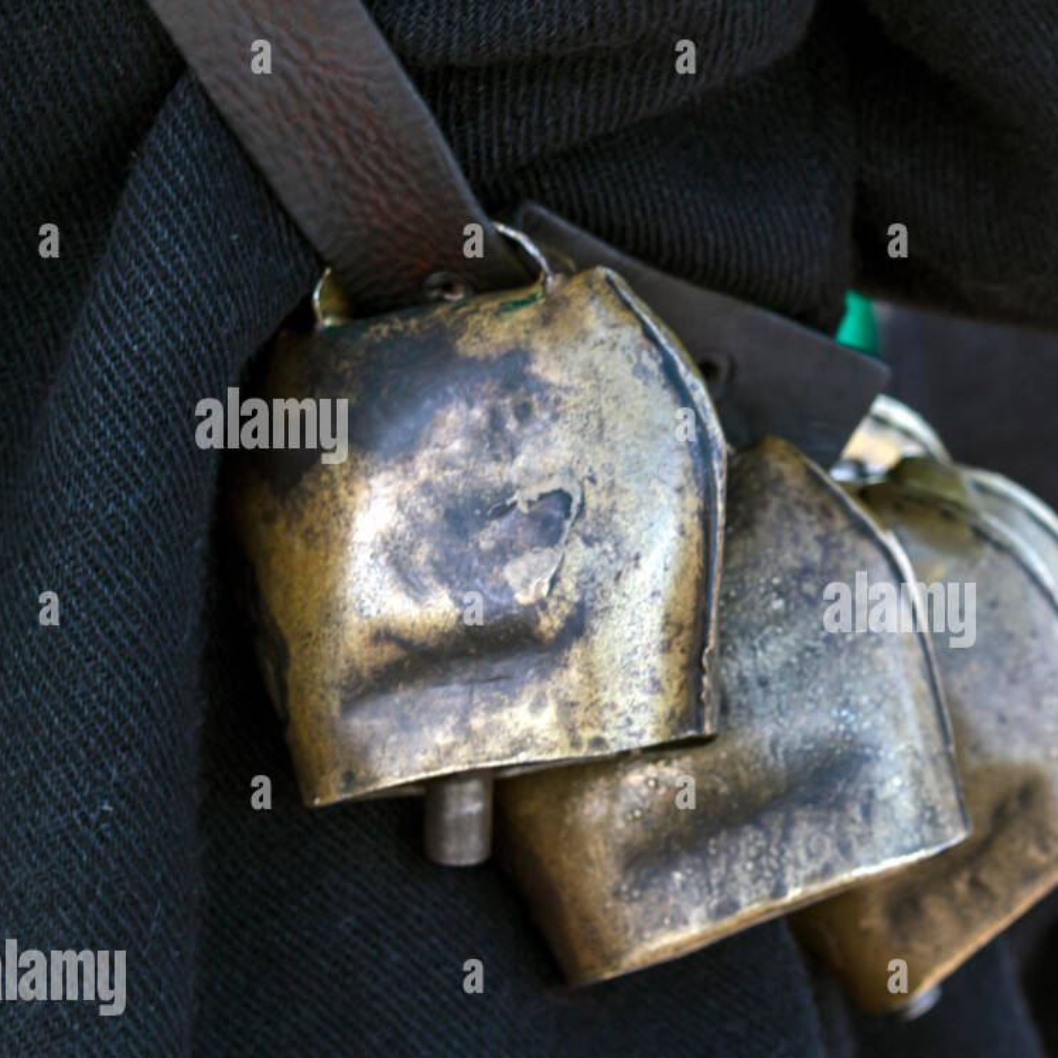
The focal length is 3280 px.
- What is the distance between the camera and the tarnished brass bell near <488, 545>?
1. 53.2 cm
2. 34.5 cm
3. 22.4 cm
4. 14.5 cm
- 1. 53.2 cm
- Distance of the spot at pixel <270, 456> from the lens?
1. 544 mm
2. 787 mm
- 1. 544 mm
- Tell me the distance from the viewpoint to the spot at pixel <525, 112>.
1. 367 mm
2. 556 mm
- 2. 556 mm
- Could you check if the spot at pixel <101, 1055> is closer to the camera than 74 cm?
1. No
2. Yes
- 2. Yes
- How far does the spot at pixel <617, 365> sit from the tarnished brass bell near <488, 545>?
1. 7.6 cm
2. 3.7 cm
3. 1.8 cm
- 2. 3.7 cm
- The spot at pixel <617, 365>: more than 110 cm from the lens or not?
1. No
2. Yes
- 1. No
